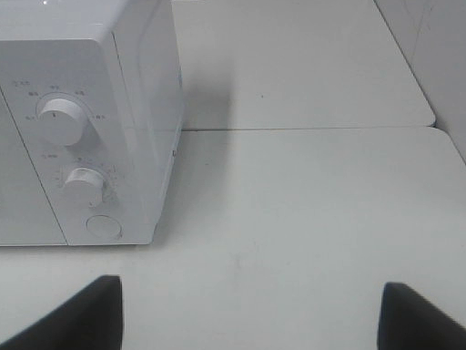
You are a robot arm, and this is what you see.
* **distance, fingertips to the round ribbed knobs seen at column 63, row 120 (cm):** 31
